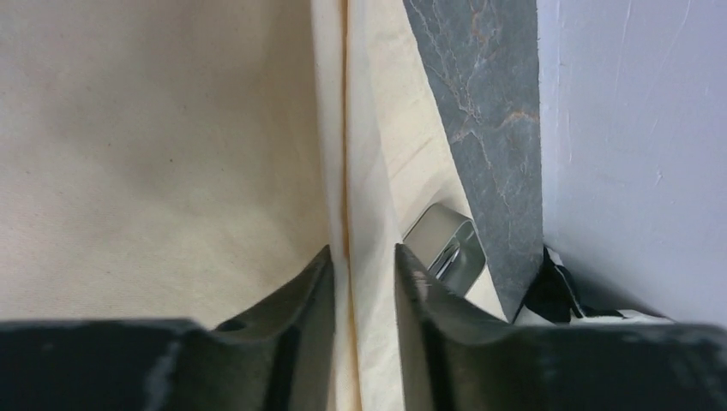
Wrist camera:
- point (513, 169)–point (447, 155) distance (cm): 13.0
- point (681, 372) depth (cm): 3.1
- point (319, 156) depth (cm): 18.3
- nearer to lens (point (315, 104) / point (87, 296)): point (87, 296)
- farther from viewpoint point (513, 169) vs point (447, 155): point (513, 169)
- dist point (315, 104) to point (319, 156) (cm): 2.6
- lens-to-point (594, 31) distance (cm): 28.5
